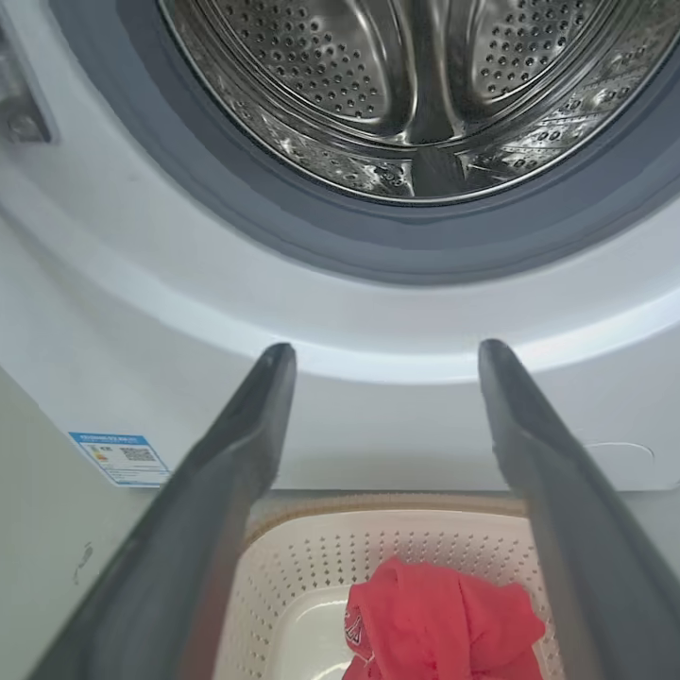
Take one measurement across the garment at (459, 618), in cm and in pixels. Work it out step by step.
True size ≈ 16.5 cm
Opposite edges: (345, 618), (537, 618)
Size in the image = 537 - 345 = 192 px
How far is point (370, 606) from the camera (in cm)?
36.4
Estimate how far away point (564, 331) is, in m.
0.337
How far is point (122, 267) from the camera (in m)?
0.289
